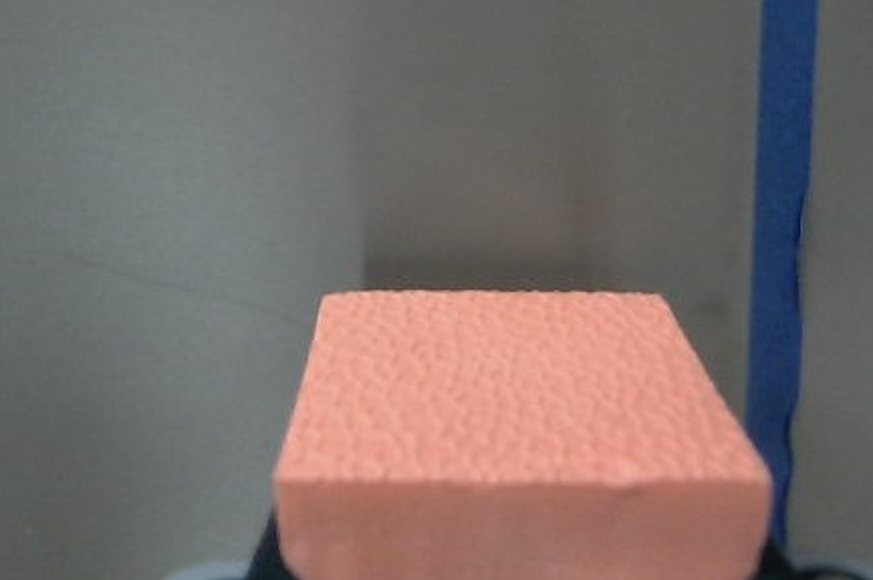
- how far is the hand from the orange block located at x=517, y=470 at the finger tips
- 5.4 centimeters in a straight line.
